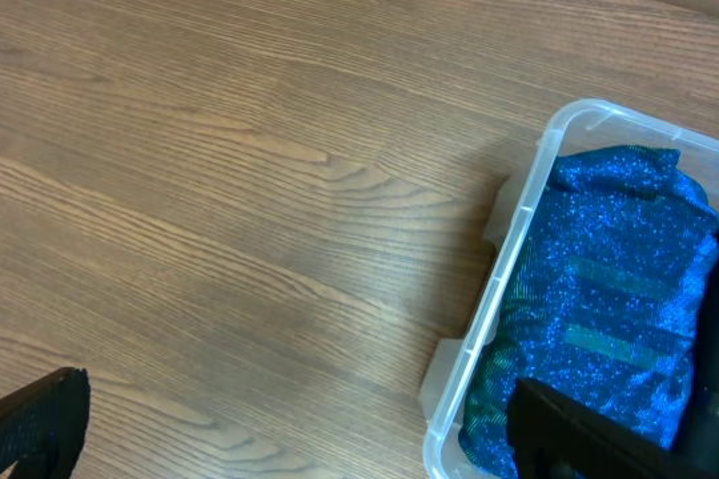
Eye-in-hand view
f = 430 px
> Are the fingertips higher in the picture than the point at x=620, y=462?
Yes.
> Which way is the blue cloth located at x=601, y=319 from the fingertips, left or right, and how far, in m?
0.202 metres to the right, approximately.
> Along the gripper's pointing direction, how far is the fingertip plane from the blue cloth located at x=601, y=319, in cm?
Still 16.1 centimetres.
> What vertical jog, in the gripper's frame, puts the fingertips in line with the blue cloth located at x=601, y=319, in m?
Shift 0.099 metres down.
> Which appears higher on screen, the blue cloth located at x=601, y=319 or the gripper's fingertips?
The blue cloth located at x=601, y=319 is higher in the image.
